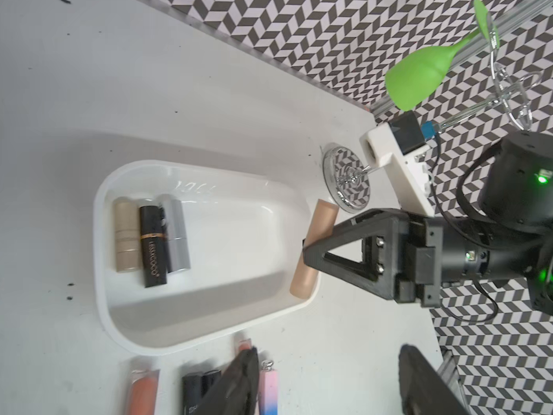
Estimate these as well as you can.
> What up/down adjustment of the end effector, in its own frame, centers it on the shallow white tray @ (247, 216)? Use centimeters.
11.1 cm down
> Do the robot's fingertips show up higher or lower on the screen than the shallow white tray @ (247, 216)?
lower
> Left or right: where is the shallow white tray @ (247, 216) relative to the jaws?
left
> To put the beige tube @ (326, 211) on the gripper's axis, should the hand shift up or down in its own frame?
down
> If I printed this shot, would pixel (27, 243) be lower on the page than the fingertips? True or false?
false
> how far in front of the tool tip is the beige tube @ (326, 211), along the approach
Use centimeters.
14.1 cm
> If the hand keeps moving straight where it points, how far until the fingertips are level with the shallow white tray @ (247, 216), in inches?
11.4 in
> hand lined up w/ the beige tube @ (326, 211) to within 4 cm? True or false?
true
